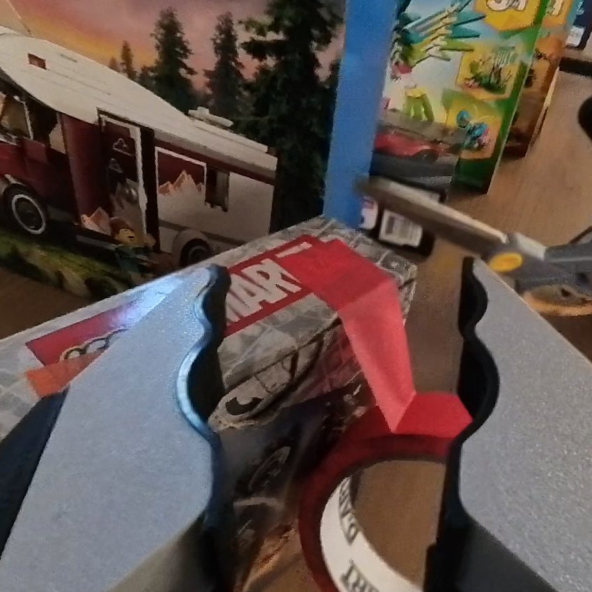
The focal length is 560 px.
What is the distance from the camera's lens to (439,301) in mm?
404

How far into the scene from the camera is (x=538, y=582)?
60 millimetres

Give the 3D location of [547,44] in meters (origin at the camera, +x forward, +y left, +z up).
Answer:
(0.517, -0.240, 0.235)

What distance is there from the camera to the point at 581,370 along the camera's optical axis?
9.1 cm

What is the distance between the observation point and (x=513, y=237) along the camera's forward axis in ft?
0.90

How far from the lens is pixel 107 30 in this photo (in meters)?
0.25

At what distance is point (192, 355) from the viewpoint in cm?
10.2

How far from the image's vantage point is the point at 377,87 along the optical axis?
0.916 ft

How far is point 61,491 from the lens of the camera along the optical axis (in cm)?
7.7

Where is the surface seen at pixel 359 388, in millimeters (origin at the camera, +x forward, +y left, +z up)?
(181, -22, -31)

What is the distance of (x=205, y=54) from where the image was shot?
23.5 centimetres

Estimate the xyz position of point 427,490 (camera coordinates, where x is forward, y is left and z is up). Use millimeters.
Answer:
(276, -69, -100)
